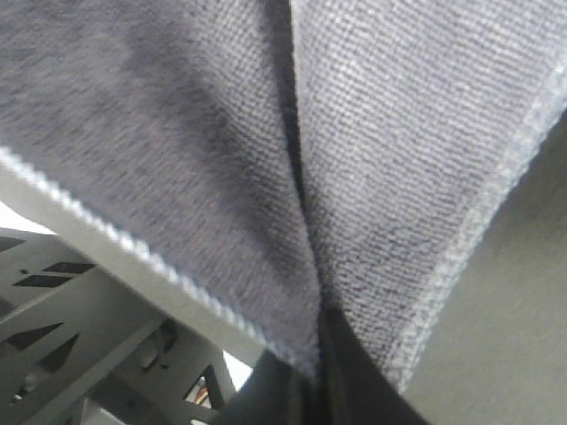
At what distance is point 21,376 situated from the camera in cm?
41.2

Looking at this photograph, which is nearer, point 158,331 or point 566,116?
point 566,116

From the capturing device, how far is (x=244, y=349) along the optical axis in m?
0.260

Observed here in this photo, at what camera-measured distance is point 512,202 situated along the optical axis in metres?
0.157

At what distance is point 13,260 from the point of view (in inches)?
20.57

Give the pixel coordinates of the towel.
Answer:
(396, 122)

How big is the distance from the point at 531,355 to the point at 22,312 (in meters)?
0.408

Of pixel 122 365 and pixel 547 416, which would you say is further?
pixel 122 365

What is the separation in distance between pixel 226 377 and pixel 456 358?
1.199 feet

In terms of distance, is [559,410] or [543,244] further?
[559,410]

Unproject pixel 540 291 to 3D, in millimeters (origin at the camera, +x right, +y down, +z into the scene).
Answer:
(80, 25, 169)

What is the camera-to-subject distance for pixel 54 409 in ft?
1.346

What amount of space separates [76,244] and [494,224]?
19.5cm

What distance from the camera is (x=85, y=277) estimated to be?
540 mm

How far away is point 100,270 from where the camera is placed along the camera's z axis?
560 millimetres

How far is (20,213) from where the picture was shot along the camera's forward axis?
10.86 inches

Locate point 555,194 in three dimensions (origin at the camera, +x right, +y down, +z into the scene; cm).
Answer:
(7.6, -0.5, 15.0)
